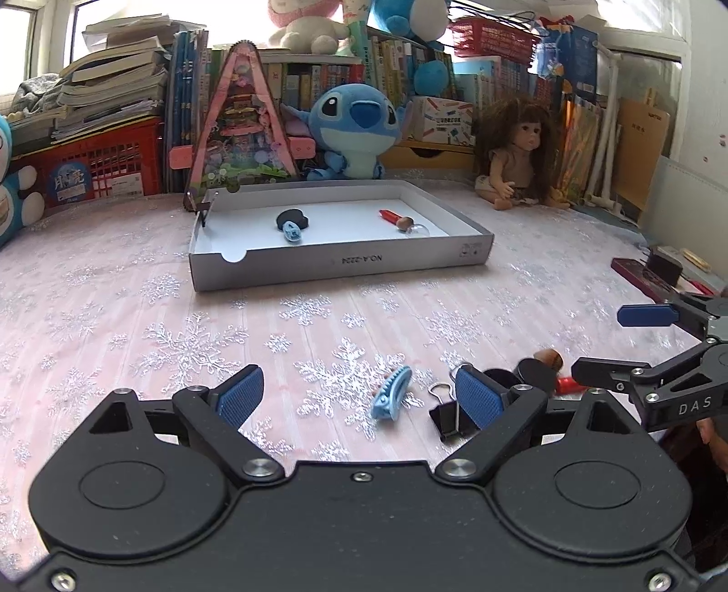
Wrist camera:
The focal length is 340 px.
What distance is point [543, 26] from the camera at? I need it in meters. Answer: 0.613 m
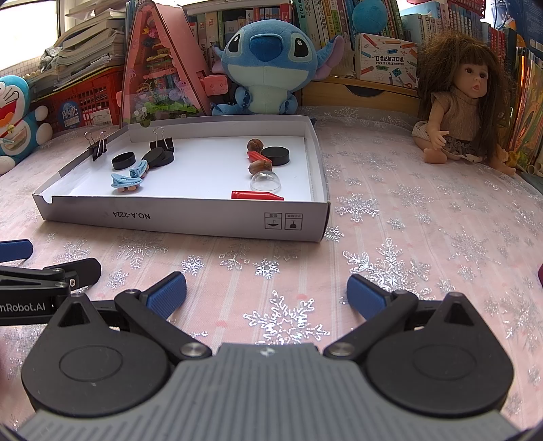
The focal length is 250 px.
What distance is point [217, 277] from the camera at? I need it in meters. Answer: 0.160 m
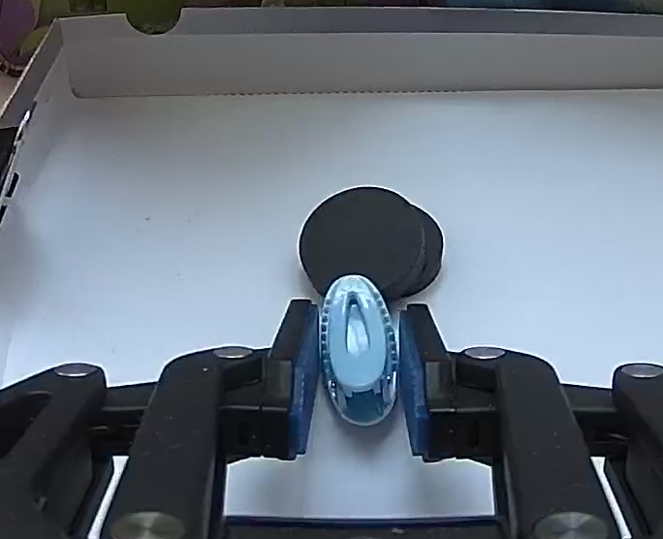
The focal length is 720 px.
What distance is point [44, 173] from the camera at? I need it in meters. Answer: 0.222 m
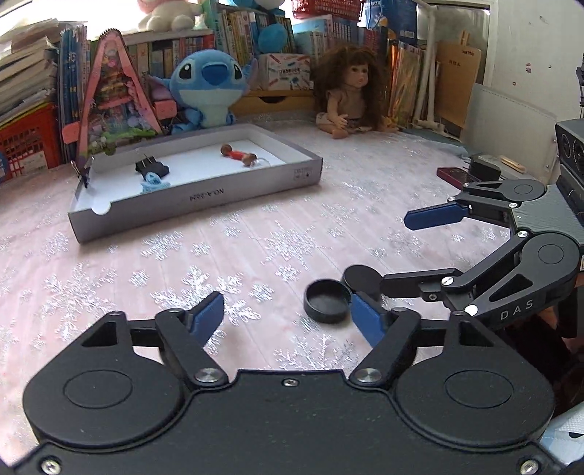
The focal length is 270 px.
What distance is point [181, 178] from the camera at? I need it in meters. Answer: 0.346 m
